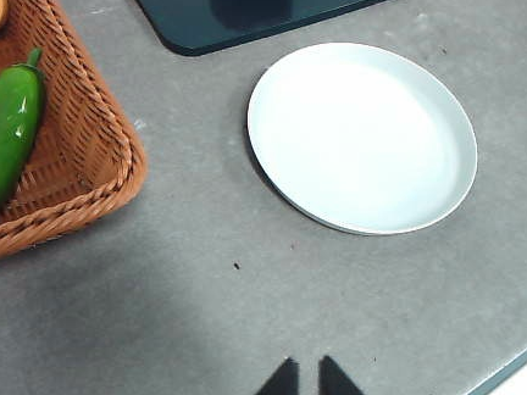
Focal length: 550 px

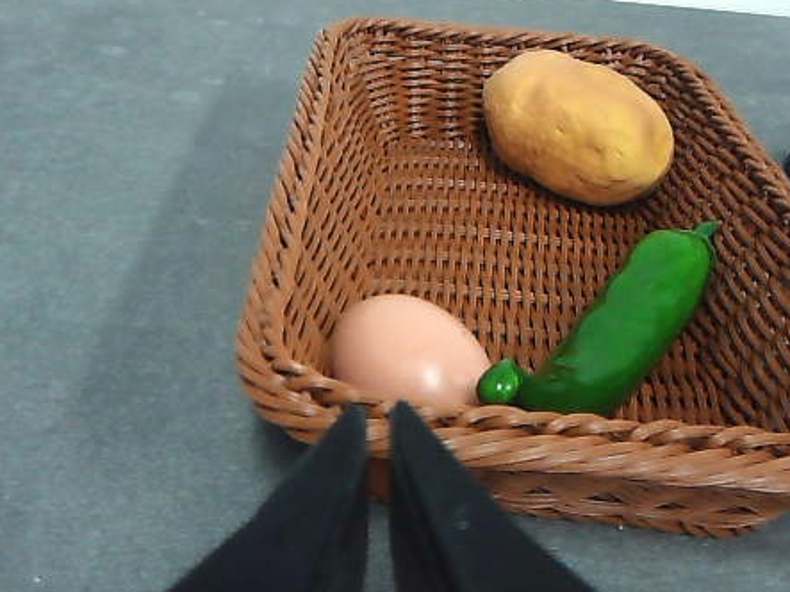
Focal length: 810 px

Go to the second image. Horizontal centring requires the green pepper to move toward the left.
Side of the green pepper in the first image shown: left.
